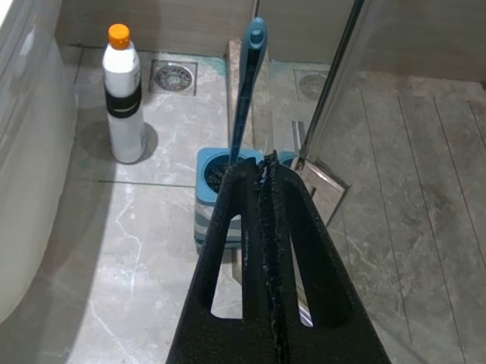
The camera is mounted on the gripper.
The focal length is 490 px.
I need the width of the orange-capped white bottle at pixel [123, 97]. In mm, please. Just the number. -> 59
